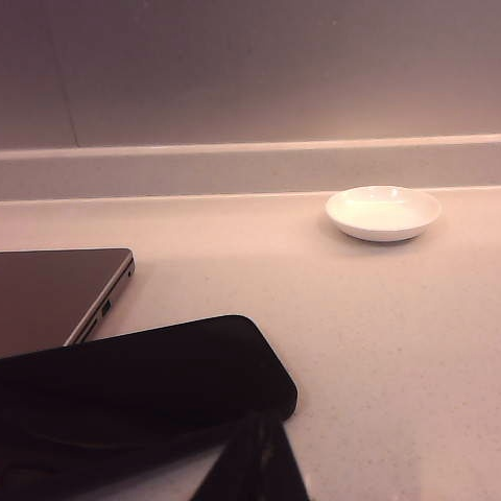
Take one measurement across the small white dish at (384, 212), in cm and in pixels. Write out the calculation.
Actual size ~ 9.9 cm
Edge pixels: (326, 214), (439, 214)
Size in the image = 439 - 326 = 113 px
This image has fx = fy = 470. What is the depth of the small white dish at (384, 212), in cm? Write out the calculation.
Distance = focal length * actual size / size in the image = 470 * 9.9 / 113 = 41.2 cm
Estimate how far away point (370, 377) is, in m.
0.260
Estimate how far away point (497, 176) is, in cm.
51.4
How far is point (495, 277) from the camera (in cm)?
35.2
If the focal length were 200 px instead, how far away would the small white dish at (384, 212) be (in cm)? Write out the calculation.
Distance = focal length * actual size / size in the image = 200 * 9.9 / 113 = 17.5 cm
